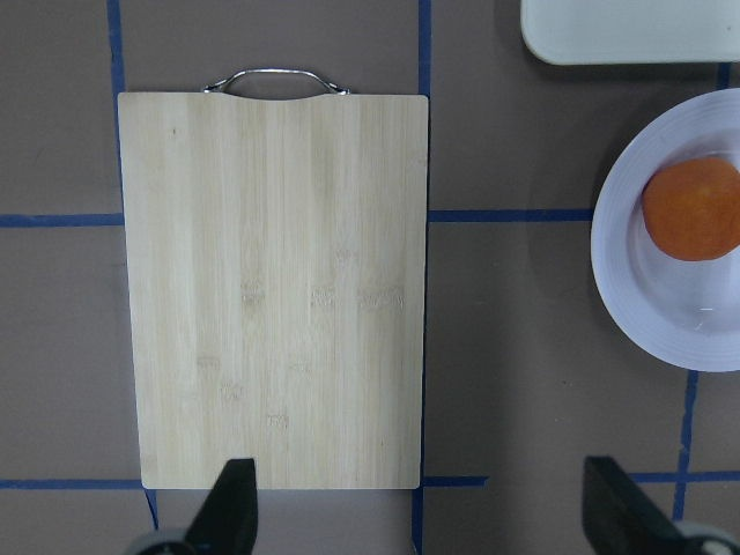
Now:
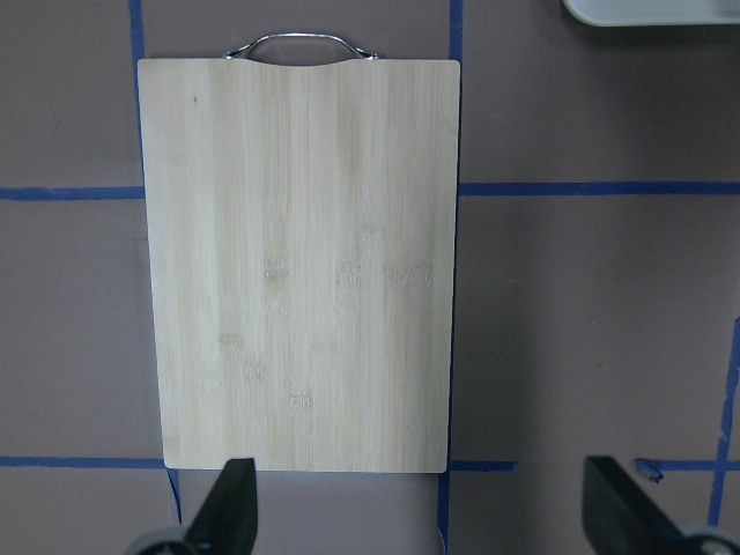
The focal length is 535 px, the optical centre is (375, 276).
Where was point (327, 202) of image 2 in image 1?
[302, 229]
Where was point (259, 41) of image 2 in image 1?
[236, 76]
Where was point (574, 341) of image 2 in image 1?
[539, 360]
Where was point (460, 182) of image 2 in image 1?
[430, 209]
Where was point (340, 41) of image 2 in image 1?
[313, 76]
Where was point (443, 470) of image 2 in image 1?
[416, 486]
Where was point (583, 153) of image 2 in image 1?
[545, 182]
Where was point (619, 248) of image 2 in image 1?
[580, 271]
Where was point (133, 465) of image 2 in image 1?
[111, 486]
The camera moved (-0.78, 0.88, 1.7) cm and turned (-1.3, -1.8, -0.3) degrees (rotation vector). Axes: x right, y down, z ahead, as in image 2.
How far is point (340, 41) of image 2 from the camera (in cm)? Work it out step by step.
In image 1: (313, 76)
Lens distortion: small
Corrected for the turn = (313, 76) rotated by (1.3, 1.8, 0.3) degrees = (331, 62)
Shift in y = 62 - 41 = 21 px
Pixels from centre = 62 - 276 = -214 px
Depth = (focal length · move down - pixels from centre · move ahead) / shift = (535 · 0.88 - (-214) · 1.7) / 21 = (470.8 - (-363.8)) / 21 = 834.6 / 21 = 39.7 cm
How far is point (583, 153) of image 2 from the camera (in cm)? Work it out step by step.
In image 1: (545, 182)
Lens distortion: small
Corrected for the turn = (545, 182) rotated by (1.3, 1.8, 0.3) degrees = (565, 169)
Shift in x = 565 - 583 = -18 px
Pixels from centre = 565 - 375 = 190 px
Depth = (focal length · move right - pixels from centre · move ahead) / shift = (535 · (-0.78) - 190 · 1.7) / (-18) = (-417.3 - 323) / (-18) = -740.3 / (-18) = 41.1 cm
